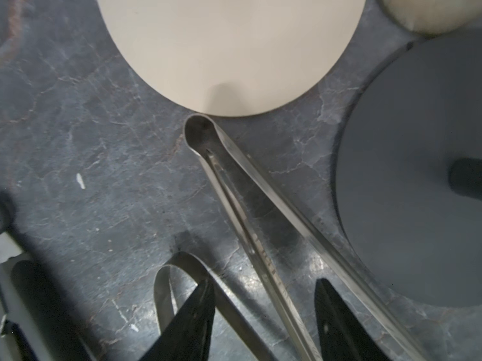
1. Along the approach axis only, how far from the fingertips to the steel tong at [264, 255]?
2.8 cm
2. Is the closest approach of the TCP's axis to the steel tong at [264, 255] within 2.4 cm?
Yep
